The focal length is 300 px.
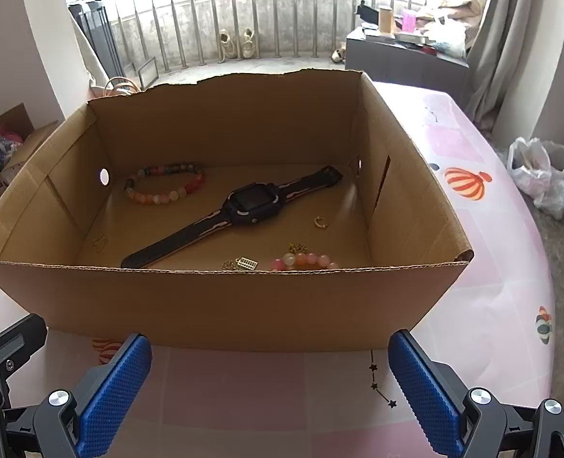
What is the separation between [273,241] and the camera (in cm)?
26.7

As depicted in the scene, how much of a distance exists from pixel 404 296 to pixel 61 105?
1207 millimetres

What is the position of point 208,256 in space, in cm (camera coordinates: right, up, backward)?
(-6.6, -2.4, -25.8)

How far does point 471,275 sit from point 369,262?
0.11 meters

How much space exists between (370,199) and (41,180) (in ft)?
1.00

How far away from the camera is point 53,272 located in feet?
0.38

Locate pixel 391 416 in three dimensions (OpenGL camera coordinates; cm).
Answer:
(7.9, -12.9, -16.5)

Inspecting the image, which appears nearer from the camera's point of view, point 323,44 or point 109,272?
point 109,272

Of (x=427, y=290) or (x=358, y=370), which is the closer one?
(x=427, y=290)

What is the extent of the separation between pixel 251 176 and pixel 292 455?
0.901 ft

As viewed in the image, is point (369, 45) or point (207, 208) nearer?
point (207, 208)

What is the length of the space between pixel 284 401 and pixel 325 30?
2292mm

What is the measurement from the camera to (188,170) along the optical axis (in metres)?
0.34

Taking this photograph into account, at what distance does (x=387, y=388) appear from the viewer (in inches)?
7.05

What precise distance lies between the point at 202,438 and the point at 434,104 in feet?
2.02

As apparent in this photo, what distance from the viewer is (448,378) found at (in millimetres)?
72

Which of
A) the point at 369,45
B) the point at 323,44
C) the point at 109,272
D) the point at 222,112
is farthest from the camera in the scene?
the point at 323,44

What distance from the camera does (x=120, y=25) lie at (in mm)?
1489

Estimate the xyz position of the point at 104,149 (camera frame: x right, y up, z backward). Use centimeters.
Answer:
(-21.8, 10.4, -30.7)

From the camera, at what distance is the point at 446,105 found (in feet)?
1.59

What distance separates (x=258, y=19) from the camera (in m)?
1.70

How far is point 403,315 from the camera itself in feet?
0.47

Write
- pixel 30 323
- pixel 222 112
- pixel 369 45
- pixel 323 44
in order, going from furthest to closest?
pixel 323 44 → pixel 369 45 → pixel 222 112 → pixel 30 323
